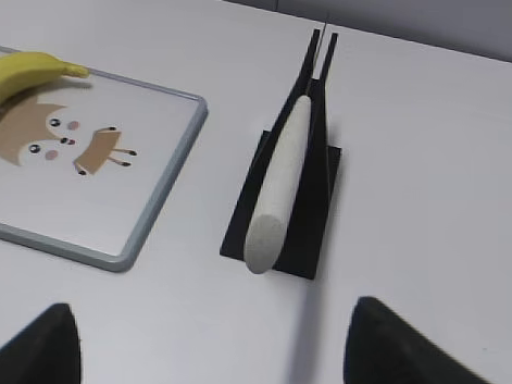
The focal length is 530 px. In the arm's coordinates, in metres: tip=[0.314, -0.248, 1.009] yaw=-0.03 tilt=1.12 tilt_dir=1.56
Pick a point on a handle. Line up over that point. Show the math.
Handle: pixel (269, 224)
Where the gripper would land: below the image
Offset right in the image ≈ 0.026 m
Offset up in the image ≈ 0.114 m
Image right, in the arm's axes = (cos(yaw), sin(yaw)) = (cos(-0.03), sin(-0.03)) = (1.000, -0.030)
Image up, in the arm's axes = (-sin(yaw), cos(yaw)) = (0.030, 1.000)
Move = offset right × image right + offset up × image up = 0.026 × (1.000, -0.030) + 0.114 × (0.030, 1.000) = (0.029, 0.113) m
New position = tip + move = (0.314, -0.248) + (0.029, 0.113) = (0.343, -0.135) m
Distance to move = √(0.029² + 0.113²) = 0.117 m
Lined up to begin with (within 0.02 m)? 0.117 ≥ 0.02, so no
